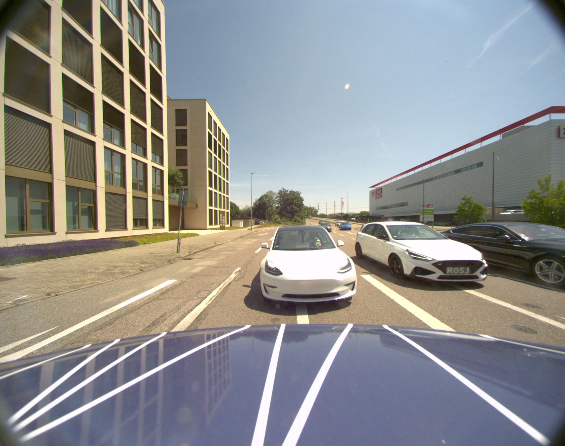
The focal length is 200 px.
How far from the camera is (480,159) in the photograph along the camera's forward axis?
6913 cm

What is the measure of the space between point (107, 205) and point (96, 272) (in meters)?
11.4

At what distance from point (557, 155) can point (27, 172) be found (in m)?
93.5

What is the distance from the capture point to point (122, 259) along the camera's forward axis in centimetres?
954

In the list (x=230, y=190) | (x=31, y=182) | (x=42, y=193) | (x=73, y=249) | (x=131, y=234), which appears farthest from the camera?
(x=230, y=190)

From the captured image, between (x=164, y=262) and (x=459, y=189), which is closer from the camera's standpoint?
(x=164, y=262)

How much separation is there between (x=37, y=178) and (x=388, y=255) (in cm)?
1804

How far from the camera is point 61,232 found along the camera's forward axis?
12273mm

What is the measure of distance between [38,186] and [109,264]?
855cm

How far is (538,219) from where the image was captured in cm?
2628

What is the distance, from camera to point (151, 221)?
67.3ft

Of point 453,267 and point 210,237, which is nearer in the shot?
point 453,267

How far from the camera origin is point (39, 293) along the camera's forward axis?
517 centimetres

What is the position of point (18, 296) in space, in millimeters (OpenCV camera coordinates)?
(-6546, 1748, 4904)

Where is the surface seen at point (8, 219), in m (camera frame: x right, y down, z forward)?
(-14.41, -0.30, 10.39)

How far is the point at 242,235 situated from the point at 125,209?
1202 cm

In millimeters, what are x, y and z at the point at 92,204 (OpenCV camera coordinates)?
(-13973, -1489, 14527)

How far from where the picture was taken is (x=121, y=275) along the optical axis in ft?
23.1

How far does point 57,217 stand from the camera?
1210cm

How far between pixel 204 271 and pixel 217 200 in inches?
1391

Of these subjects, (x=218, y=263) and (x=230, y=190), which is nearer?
(x=218, y=263)

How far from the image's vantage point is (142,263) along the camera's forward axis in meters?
8.95

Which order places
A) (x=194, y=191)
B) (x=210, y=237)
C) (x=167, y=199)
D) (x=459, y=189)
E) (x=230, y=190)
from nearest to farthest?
(x=210, y=237), (x=167, y=199), (x=194, y=191), (x=230, y=190), (x=459, y=189)
